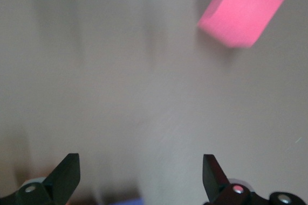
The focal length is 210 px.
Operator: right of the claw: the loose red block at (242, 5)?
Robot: Yes.
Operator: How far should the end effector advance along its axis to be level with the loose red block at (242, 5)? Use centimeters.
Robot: 8.0
